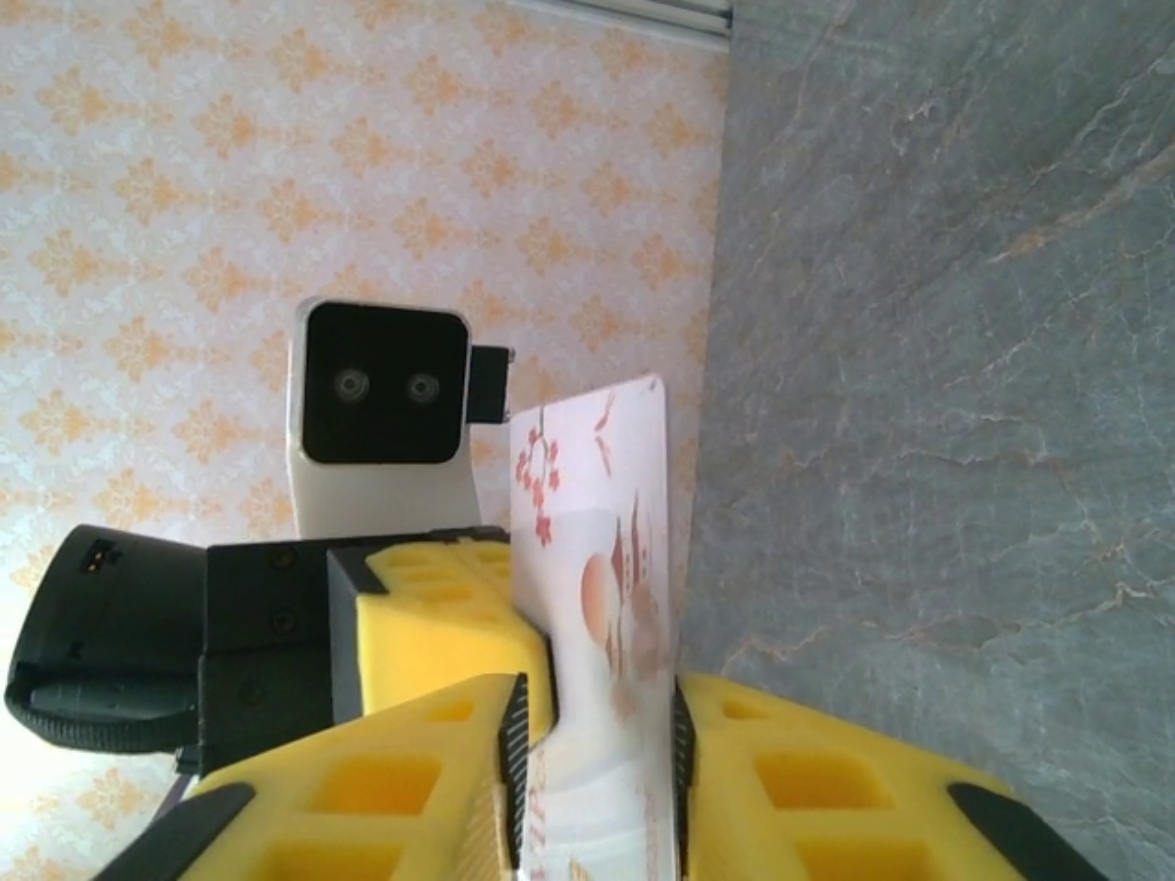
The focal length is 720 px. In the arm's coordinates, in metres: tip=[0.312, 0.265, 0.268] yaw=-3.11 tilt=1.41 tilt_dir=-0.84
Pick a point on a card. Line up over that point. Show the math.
Card: pixel (590, 518)
Going straight down, the gripper lands at: (630, 704)
Error right in the picture ~ 0.001 m
Error up in the picture ~ 0.025 m
Picture right, in the arm's axes = (cos(yaw), sin(yaw)) = (cos(-3.11), sin(-3.11)) = (-1.000, -0.032)
Picture up, in the arm's axes = (-sin(yaw), cos(yaw)) = (0.032, -1.000)
Move = error right * picture right + error up * picture up = 0.001 * (-1.000, -0.032) + 0.025 * (0.032, -1.000) = (0.000, -0.025) m
New position = tip + move = (0.312, 0.265) + (0.000, -0.025) = (0.312, 0.240) m
Length of the move = sqrt(0.000**2 + (-0.025)**2) = 0.025 m
Lined up before the move (within 0.02 m)? 0.025 >= 0.02, so no
